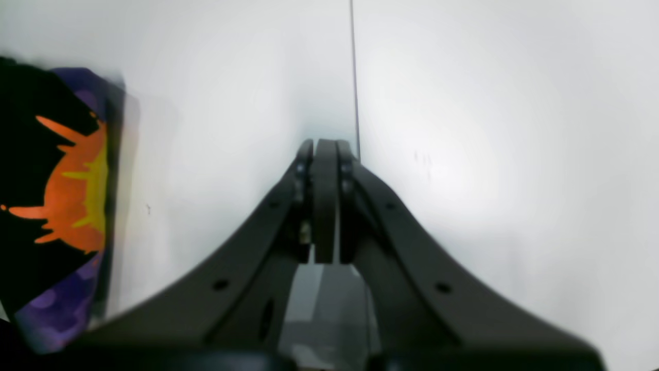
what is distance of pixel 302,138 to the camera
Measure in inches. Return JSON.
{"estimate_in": 6.5}

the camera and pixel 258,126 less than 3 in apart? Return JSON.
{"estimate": false}

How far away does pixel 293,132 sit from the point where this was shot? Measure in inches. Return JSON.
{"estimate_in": 6.6}

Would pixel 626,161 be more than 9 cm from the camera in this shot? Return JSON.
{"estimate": true}

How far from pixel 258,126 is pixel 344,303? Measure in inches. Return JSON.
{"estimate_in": 4.7}

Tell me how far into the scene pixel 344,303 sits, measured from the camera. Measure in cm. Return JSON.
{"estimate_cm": 16.9}

